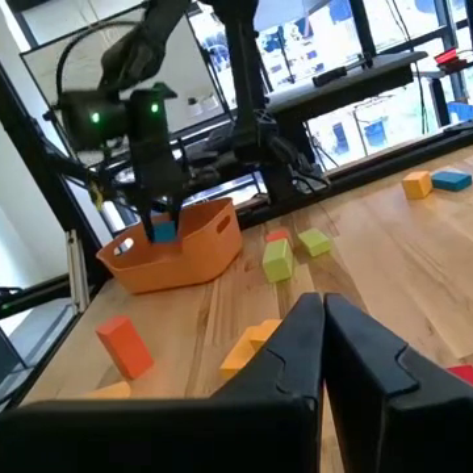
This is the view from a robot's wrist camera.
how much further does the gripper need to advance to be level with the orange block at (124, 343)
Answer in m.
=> 0.276
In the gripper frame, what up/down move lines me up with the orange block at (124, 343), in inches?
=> down: 7.9
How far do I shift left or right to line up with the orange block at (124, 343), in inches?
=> left: 7.0
